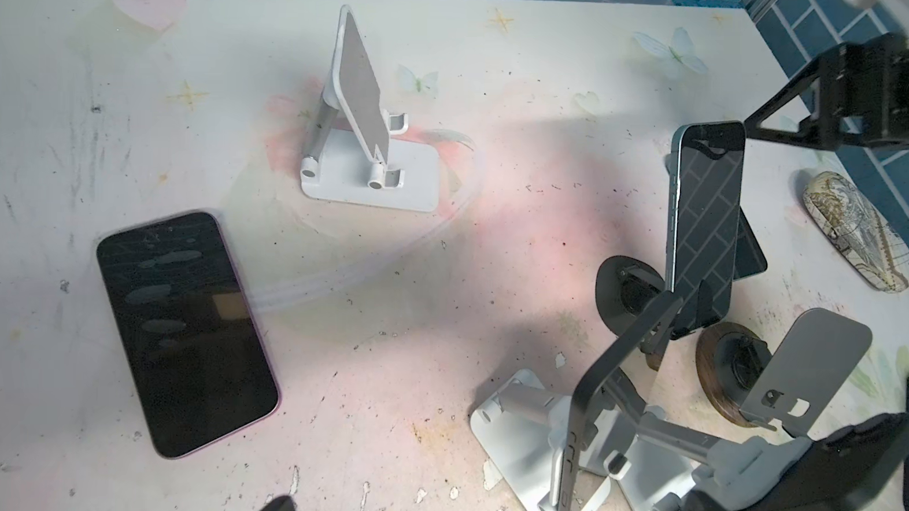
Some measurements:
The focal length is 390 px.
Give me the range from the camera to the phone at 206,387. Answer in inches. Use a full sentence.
From where the picture was taken, the phone at 206,387 is about 9.9 inches away.
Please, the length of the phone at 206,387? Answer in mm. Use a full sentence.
Measured end to end, the phone at 206,387 is approximately 147 millimetres.
